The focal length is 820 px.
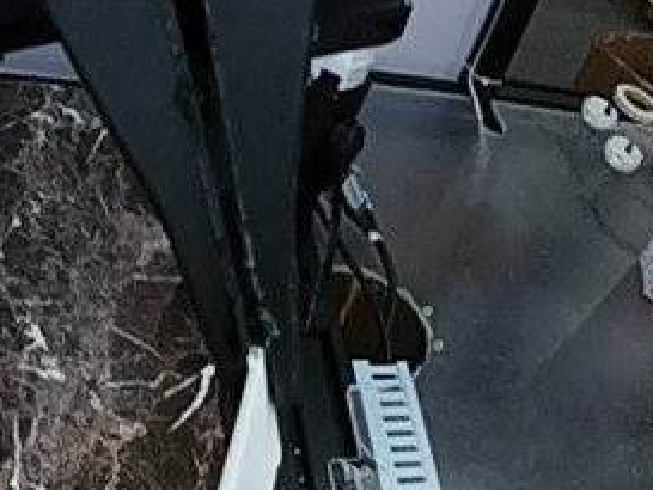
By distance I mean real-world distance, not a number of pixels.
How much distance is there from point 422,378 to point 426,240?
0.14 meters

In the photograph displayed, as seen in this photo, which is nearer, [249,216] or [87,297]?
[249,216]

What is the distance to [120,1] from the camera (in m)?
0.12

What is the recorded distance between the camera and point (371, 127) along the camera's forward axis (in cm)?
72.2

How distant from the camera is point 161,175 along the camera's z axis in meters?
0.12

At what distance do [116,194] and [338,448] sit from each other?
242 mm

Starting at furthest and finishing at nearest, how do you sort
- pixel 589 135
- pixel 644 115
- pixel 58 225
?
pixel 644 115
pixel 589 135
pixel 58 225

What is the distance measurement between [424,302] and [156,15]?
0.48m

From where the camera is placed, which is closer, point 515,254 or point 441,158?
point 515,254

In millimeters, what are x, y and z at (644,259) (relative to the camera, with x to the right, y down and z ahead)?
(279, 18, 687)

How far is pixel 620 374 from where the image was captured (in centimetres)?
59.6

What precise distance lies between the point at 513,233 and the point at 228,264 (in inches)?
22.48

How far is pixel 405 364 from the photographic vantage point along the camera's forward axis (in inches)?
21.36

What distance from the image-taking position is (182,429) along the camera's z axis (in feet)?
1.51

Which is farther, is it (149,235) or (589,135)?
(589,135)

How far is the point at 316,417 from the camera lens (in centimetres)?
49.2

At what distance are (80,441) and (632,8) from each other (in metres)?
3.26

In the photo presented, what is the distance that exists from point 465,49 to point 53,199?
43.5cm

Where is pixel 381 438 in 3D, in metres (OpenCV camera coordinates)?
(0.035, 0.118, 0.494)

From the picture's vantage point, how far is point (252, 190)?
12.6 cm

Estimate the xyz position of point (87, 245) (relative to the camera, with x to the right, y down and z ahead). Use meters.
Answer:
(-0.159, 0.002, 0.532)

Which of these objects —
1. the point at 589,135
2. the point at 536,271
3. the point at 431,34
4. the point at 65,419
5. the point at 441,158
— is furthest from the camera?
the point at 589,135

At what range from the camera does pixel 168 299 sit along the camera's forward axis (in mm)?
523
